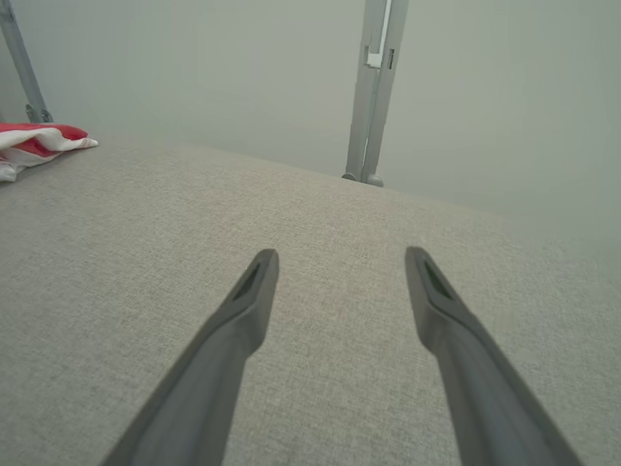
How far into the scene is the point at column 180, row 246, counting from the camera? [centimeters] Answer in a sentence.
The distance between the lens and the point at column 180, row 246 is 27.6 cm.
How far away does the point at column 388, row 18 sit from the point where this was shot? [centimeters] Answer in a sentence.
From the lens, the point at column 388, row 18 is about 53.5 cm away.
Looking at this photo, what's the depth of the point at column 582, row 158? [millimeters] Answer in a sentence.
From the viewpoint of this photo, the point at column 582, row 158 is 541 mm away.
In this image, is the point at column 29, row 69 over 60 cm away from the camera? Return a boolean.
true
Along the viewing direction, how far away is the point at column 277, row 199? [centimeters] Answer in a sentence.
The distance between the lens and the point at column 277, row 199 is 35.1 cm.
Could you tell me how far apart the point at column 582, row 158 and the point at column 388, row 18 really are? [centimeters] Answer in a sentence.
Measured point to point, the point at column 582, row 158 and the point at column 388, row 18 are 43.3 cm apart.
